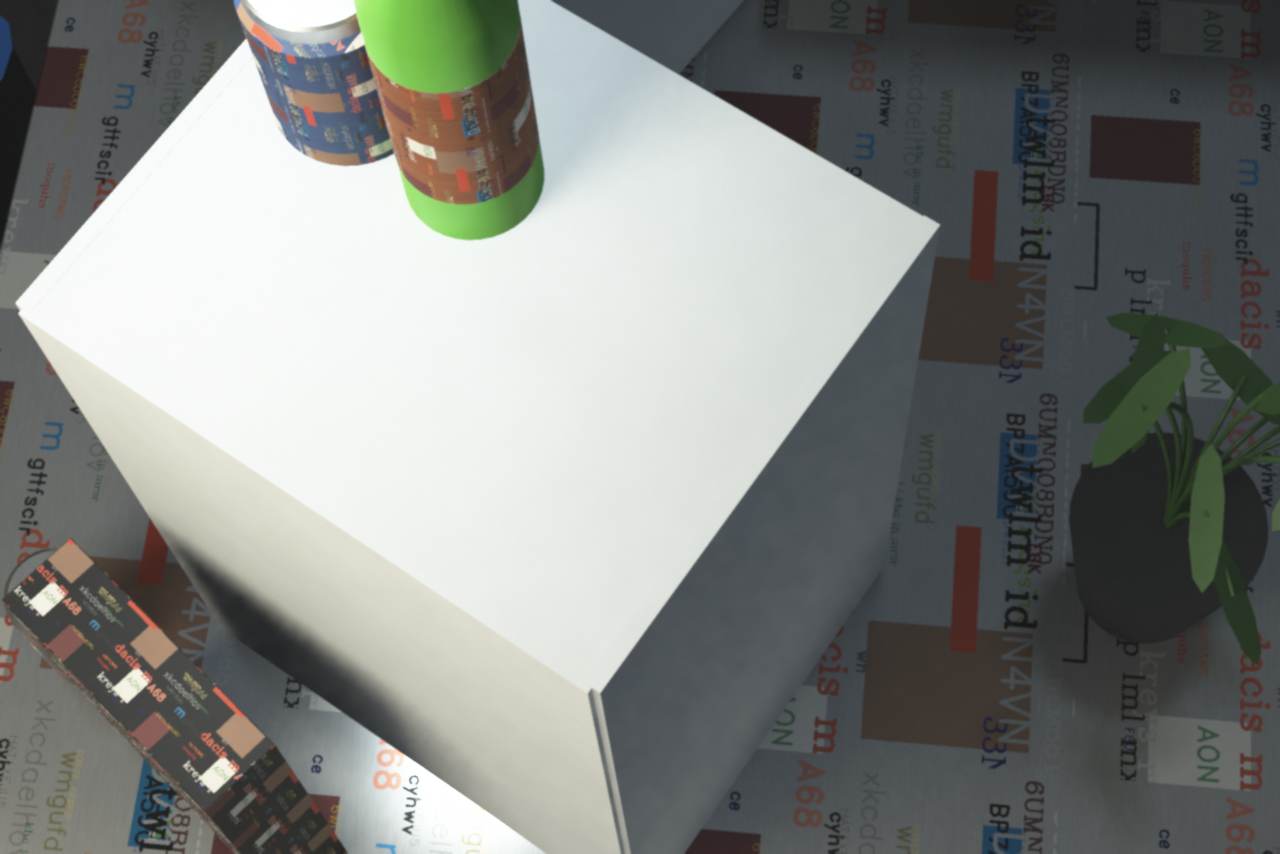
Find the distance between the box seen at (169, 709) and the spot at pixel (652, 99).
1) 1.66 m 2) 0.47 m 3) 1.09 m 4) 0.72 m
2
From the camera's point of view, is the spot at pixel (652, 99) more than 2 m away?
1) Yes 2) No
2
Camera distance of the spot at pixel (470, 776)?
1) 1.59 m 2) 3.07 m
1
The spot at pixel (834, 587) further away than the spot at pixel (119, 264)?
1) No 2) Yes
2
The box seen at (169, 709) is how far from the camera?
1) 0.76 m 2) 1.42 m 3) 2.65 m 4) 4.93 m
2
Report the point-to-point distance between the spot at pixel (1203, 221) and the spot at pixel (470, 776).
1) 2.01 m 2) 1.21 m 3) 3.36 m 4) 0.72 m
4
